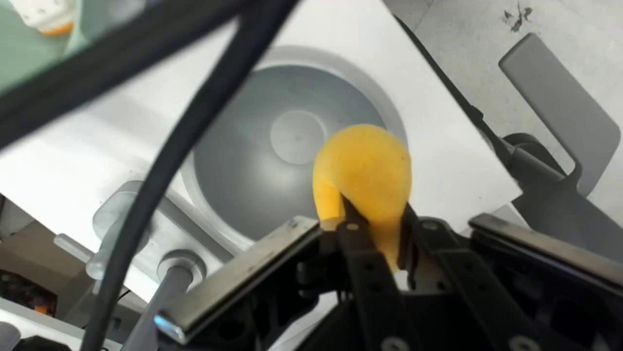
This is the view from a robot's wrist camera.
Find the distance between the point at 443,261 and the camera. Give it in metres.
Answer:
0.101m or so.
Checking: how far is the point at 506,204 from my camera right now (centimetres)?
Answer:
26.3cm.
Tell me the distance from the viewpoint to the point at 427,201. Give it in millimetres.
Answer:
Approximately 265mm.
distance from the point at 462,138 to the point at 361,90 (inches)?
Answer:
It comes to 3.1in.
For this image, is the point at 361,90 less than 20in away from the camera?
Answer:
yes
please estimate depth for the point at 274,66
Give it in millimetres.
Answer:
Close to 229mm.
